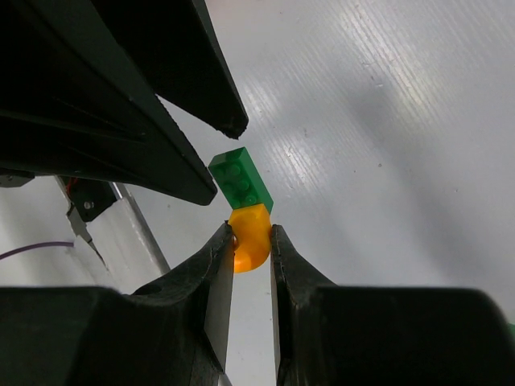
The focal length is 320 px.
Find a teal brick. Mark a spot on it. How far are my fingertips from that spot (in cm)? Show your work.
Where the fingertips would meet: pixel (252, 230), depth ≈ 14.9 cm
Teal brick: pixel (233, 169), depth ≈ 12.7 cm
Ahead = object depth − fingertip depth = 12.7 − 14.9 = -2.2 cm
Right of the fingertips ≈ -0.7 cm
Down from the fingertips ≈ -2.7 cm
Total distance = √(ahead² + right² + down²) = √((-2.2)² + (-0.7)² + (-2.7)²) = 3.6 cm
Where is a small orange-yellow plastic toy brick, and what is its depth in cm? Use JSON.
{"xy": [249, 221], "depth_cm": 13.3}
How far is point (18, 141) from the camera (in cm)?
9.3
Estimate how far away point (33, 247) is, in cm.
53.4
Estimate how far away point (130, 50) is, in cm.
12.8
